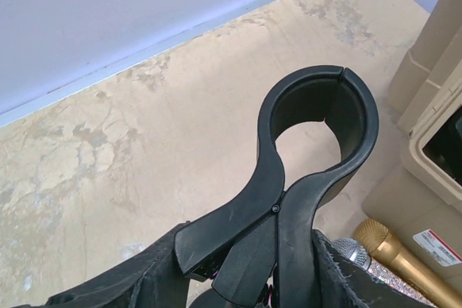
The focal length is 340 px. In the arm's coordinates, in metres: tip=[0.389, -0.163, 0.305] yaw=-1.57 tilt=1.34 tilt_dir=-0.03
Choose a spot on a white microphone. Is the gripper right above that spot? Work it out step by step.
White microphone: pixel (352, 247)
Spot straight below the gripper: (251, 235)
Gap right in the picture ≈ 0.148 m
Gap up in the picture ≈ 0.076 m, ignoring height (the point only appears below the landing spot because of the viewpoint)
Picture right, in the arm's axes = (cos(yaw), sin(yaw)) = (cos(-1.57), sin(-1.57)) = (0.001, -1.000)
Picture up, in the arm's axes = (-sin(yaw), cos(yaw)) = (1.000, 0.001)
Move = gap right * picture right + gap up * picture up = 0.148 * (0.001, -1.000) + 0.076 * (1.000, 0.001) = (0.076, -0.148) m
Target = tip + move = (0.389, -0.163) + (0.076, -0.148) = (0.465, -0.311) m
Distance to move = sqrt(0.076^2 + (-0.148)^2) = 0.166 m
Lined up (within 0.02 m)? 0.166 >= 0.02, so no
